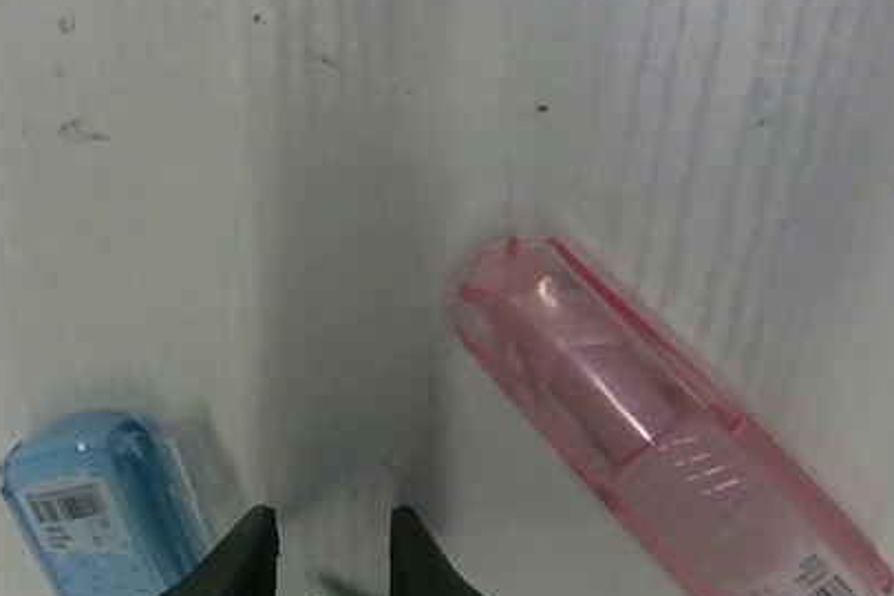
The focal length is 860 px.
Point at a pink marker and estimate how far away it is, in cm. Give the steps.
Position in the image: (727, 513)
Opposite edges: (605, 502), (722, 391)
Apparent size = sqrt((722 - 605)**2 + (502 - 391)**2) = 161 px
True size ~ 2.4 cm
Distance = focal length * true size / apparent size = 860 * 2.4 / 161 = 12.8 cm
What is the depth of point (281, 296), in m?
0.14
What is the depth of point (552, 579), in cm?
15.3
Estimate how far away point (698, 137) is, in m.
0.12
